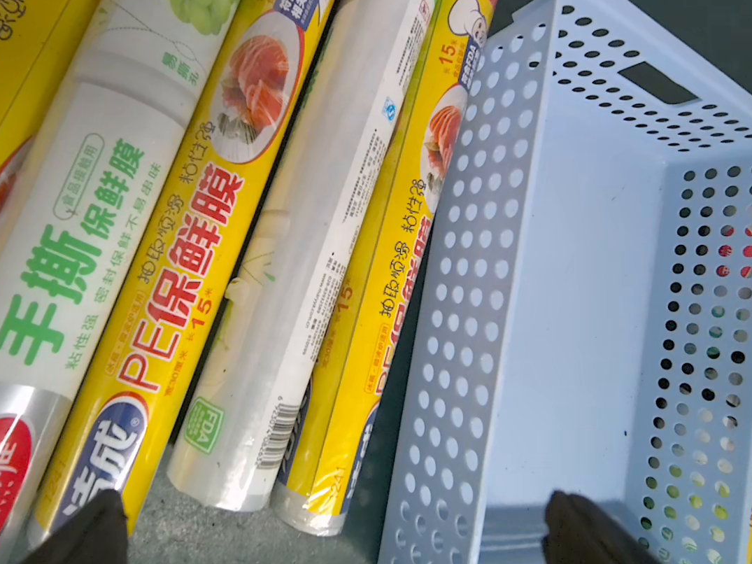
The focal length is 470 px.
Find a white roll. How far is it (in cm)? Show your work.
Position in the image: (287, 283)
Opposite edges: (276, 174), (366, 205)
Size in pixels = sqrt((366 - 276)^2 + (205 - 174)^2) = 95 px
True size: about 4.4 cm
Distance from the camera = focal length * true size / size in pixels = 470 * 4.4 / 95 = 21.8 cm
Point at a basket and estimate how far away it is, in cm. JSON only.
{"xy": [585, 383], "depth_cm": 36.5}
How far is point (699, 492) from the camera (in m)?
0.353
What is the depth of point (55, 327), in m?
0.167
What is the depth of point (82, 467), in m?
0.180
